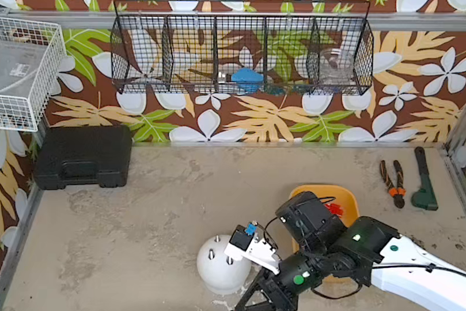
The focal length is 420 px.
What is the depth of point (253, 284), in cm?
66.0
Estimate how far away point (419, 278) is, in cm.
50.3
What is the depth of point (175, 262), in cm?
99.5
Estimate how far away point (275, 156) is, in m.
1.215
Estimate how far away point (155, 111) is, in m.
1.180
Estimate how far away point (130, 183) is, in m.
1.145
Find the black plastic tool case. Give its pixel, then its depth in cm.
(88, 156), 120.6 cm
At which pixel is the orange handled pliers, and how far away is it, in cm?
(398, 193), 111.0 cm
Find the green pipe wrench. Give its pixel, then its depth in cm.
(425, 197), 110.2 cm
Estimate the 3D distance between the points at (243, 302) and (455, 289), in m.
0.314
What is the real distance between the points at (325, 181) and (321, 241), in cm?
58.3
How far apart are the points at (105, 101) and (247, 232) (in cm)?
68.7
